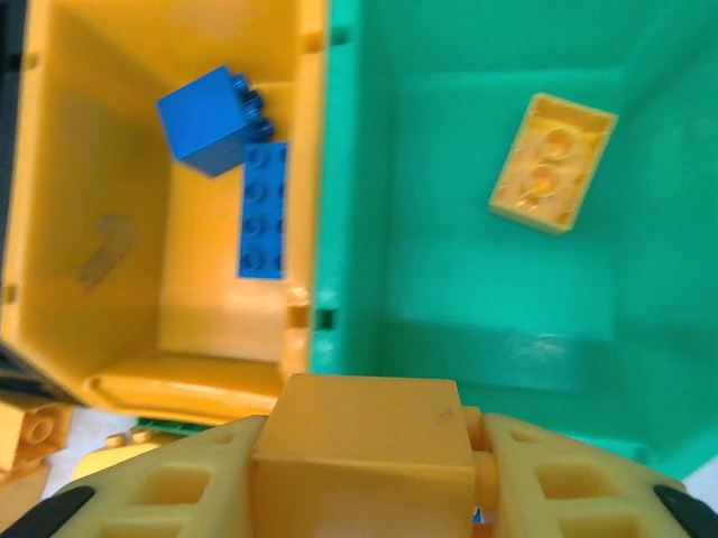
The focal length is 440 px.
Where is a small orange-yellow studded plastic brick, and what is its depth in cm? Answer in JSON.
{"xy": [562, 137], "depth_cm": 17.9}
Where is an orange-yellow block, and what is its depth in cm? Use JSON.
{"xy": [360, 456], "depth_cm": 7.3}
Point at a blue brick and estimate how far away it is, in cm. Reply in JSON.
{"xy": [265, 157], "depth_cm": 20.4}
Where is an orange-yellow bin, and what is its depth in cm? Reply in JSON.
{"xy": [128, 305], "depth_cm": 21.2}
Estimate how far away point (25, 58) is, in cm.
16.7
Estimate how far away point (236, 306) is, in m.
0.226
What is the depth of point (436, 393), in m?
0.093
